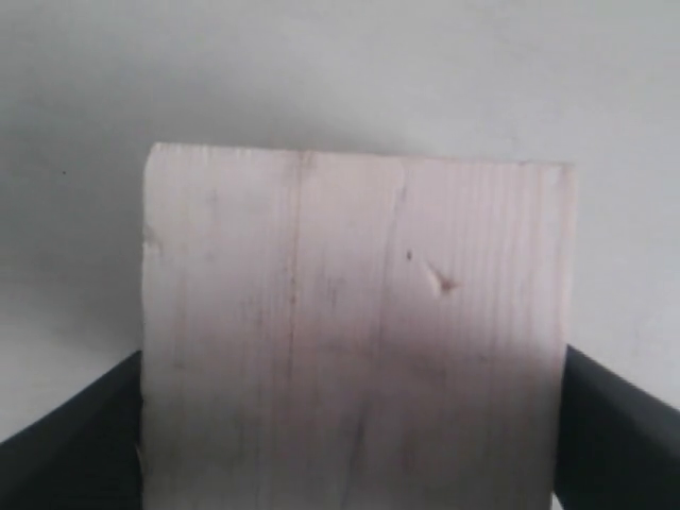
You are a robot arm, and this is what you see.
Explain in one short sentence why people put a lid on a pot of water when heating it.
A lid traps heat and steam, so the water boils sooner.
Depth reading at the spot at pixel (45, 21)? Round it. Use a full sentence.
Looking through the camera, the spot at pixel (45, 21) is about 17 centimeters away.
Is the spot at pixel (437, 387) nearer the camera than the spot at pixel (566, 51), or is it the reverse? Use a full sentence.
In the depth comparison of the spot at pixel (437, 387) and the spot at pixel (566, 51), the closer one is the spot at pixel (437, 387).
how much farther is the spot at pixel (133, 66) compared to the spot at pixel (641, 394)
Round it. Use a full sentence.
The spot at pixel (133, 66) is more remote from the camera than the spot at pixel (641, 394) by 8 centimeters.
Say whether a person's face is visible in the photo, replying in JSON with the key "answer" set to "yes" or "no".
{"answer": "no"}
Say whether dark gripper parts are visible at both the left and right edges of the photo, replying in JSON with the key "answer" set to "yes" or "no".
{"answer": "yes"}
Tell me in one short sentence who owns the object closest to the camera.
I can't tell who owns it from the photo.
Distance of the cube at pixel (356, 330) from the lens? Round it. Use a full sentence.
Relative to the camera, the cube at pixel (356, 330) sits at a depth of 9 centimeters.
